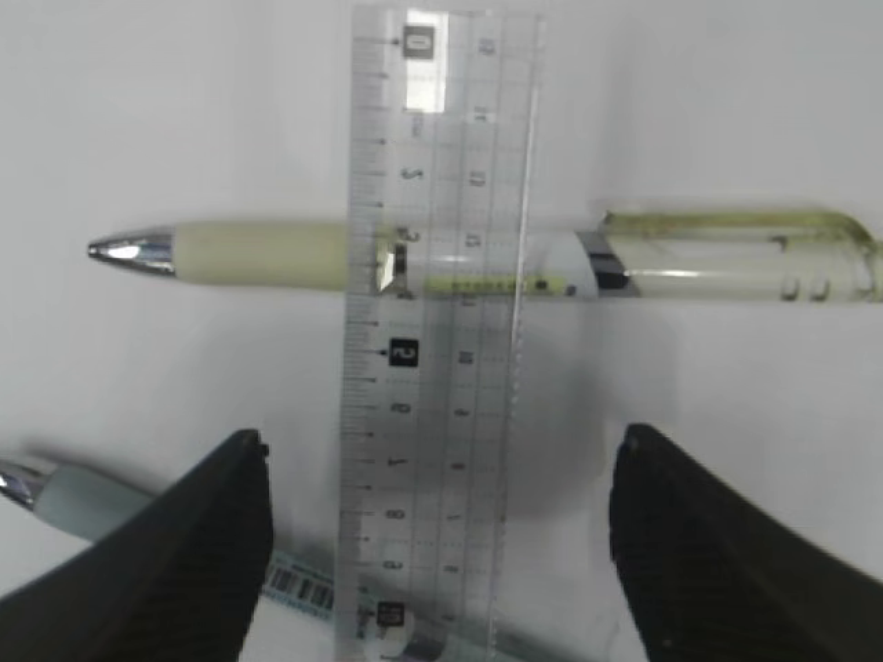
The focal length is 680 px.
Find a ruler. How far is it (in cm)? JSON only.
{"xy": [443, 79], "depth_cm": 10.9}
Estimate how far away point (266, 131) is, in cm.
12.0
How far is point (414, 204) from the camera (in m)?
0.11
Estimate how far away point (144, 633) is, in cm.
7.2
